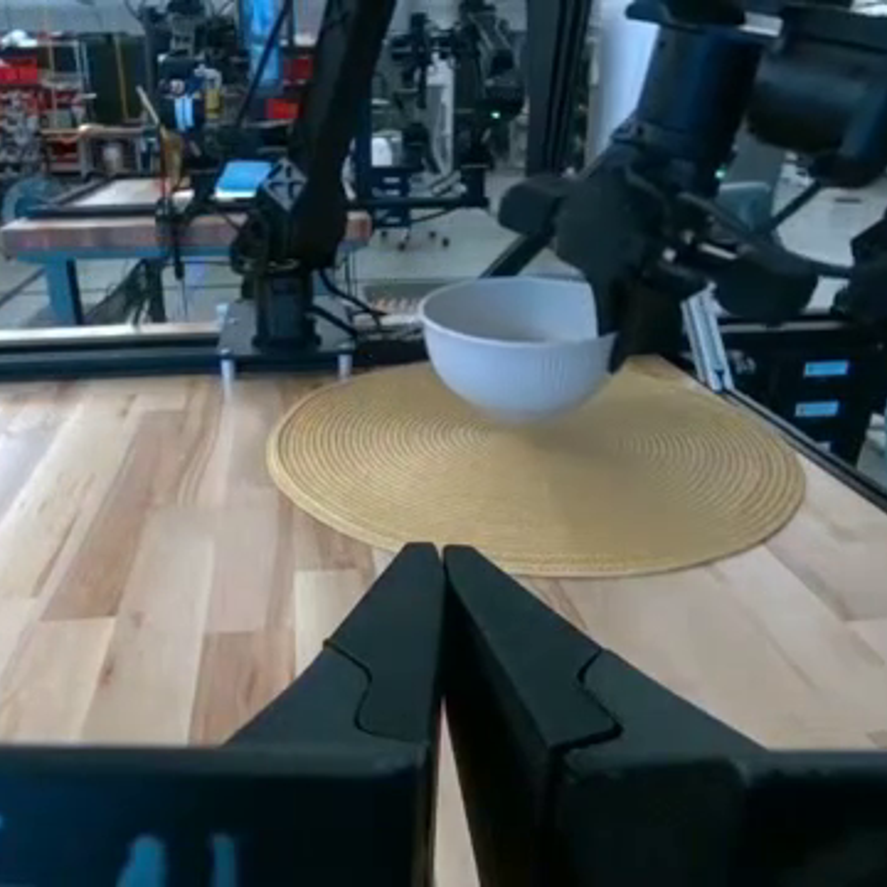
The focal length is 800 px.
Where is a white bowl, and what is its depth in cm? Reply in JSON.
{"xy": [518, 348], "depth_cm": 50.6}
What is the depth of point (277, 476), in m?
0.549
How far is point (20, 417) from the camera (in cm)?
66.5
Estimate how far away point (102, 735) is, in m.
0.331
